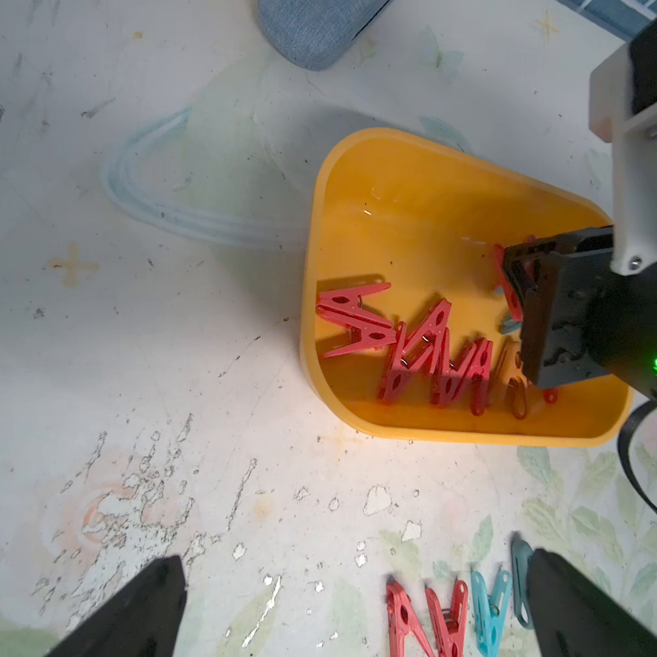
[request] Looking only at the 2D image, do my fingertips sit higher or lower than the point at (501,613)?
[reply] Higher.
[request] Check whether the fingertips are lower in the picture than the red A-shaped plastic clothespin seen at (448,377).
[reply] Yes.
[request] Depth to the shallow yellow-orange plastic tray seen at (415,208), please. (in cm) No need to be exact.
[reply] 27
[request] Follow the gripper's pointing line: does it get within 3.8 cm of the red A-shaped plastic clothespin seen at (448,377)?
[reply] No.
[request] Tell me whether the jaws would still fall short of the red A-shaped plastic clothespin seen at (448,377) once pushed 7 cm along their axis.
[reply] Yes.
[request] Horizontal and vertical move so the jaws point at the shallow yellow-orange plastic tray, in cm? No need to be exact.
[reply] right by 4 / up by 5
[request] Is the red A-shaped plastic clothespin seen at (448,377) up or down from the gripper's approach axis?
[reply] down
